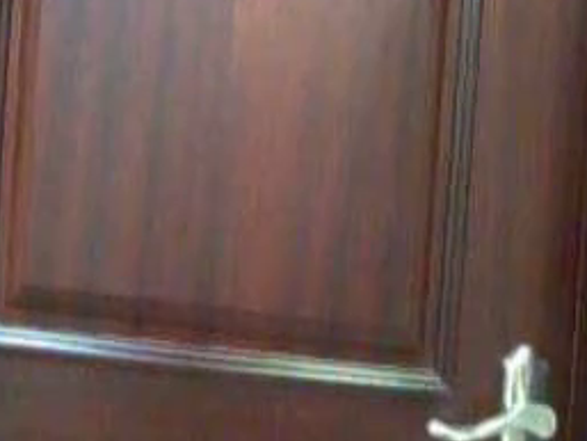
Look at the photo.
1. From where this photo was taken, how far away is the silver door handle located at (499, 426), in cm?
65.7 centimeters.
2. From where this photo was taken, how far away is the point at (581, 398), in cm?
68.1 centimeters.
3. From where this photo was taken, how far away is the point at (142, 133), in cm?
68.5 centimeters.
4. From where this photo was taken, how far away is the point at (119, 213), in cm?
67.9 centimeters.
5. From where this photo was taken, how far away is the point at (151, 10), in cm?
69.2 centimeters.
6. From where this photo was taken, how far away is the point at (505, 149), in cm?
71.9 centimeters.
